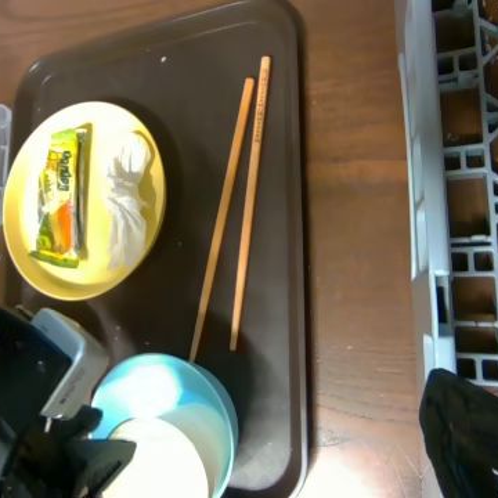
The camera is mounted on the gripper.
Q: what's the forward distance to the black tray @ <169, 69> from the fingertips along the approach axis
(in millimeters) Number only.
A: 364
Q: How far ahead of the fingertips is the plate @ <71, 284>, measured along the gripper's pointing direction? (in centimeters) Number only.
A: 29.5
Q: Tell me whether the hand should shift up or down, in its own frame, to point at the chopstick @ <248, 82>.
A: up
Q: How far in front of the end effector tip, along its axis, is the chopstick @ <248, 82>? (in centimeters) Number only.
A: 31.7
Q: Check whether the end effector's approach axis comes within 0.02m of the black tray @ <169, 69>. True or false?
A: False.
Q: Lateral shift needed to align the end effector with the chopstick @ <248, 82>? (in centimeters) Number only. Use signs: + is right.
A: +4.5
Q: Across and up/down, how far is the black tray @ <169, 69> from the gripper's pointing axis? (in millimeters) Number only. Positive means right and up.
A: -22, +49
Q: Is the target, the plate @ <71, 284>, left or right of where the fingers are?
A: left
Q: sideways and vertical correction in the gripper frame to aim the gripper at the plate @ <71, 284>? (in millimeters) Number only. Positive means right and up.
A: -114, -135
